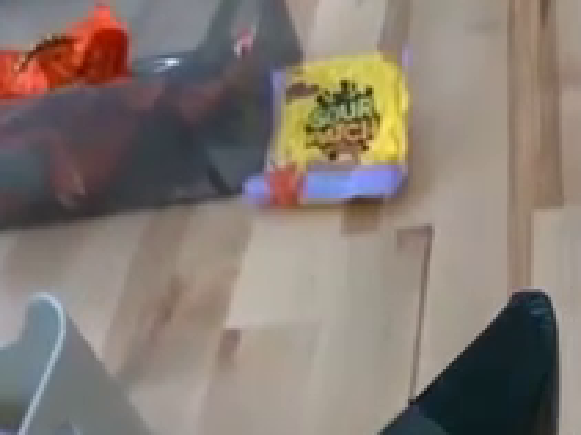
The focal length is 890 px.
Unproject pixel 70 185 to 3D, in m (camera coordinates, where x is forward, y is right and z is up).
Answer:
(0.456, -0.099, 0.016)

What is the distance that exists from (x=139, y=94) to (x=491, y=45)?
0.173m

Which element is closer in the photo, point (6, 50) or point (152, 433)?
point (152, 433)

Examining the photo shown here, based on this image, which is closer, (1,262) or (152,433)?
(152,433)

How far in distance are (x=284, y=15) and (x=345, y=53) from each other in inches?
1.48

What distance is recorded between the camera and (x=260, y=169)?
0.440 m

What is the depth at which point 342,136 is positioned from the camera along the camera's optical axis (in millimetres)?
423

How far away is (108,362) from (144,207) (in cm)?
8.5

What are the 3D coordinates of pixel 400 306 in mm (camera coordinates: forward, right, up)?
(360, 45, -36)

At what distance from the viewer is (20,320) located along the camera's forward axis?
444 millimetres

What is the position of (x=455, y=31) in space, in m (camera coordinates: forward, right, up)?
(0.466, 0.087, 0.099)

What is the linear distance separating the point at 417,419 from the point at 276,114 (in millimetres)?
381

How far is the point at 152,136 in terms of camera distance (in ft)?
1.386

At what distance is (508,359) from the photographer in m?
0.083

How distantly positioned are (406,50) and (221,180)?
0.392 ft

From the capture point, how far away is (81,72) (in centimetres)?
51.1

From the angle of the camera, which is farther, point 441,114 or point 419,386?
point 441,114

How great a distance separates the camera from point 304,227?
1.353 feet

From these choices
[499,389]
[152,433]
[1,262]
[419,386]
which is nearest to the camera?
[499,389]

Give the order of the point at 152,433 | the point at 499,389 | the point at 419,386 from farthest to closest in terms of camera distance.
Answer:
the point at 152,433
the point at 419,386
the point at 499,389

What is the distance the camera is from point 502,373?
0.080 metres

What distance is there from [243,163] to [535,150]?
0.451ft

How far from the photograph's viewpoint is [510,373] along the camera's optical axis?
0.262 feet
